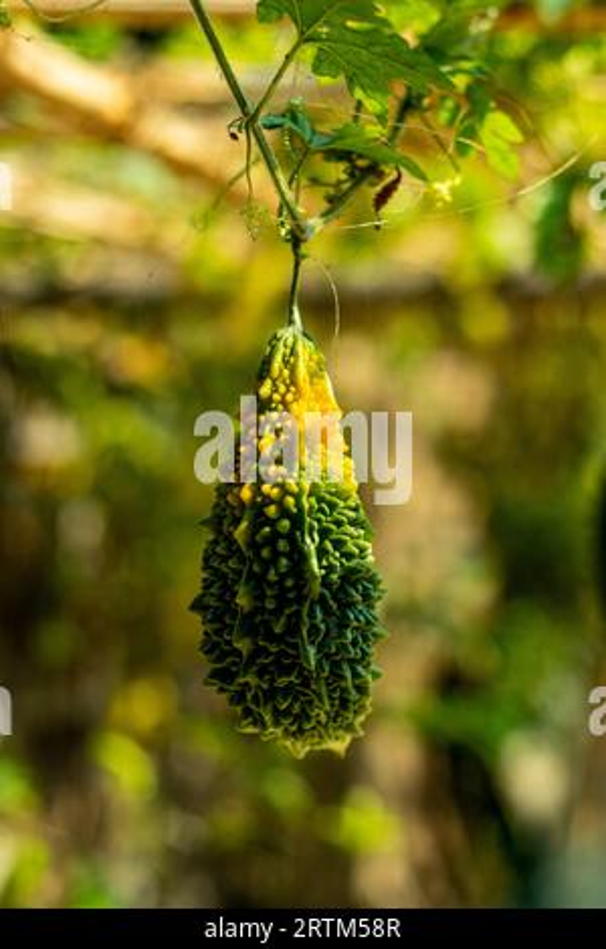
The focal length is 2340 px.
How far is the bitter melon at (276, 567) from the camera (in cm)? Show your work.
Edge pixels: (313, 342), (265, 737)
Real size ≈ 11.8 cm
Size in pixels = √((313 − 265)² + (737 − 342)²) = 398 px
Depth = focal length × real size / size in pixels = 2340 × 11.8 / 398 = 69.4 cm
